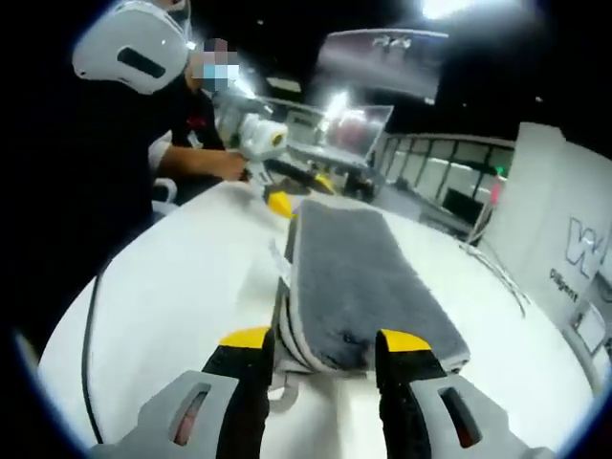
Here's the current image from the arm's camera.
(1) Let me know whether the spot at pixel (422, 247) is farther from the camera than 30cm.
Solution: Yes
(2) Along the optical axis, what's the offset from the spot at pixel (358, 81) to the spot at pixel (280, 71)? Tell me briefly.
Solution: Approximately 279.2cm.
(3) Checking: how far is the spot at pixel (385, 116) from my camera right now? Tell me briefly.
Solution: It's roughly 58.3cm from the lens.
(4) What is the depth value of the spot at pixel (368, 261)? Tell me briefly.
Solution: It's 23.2cm away.
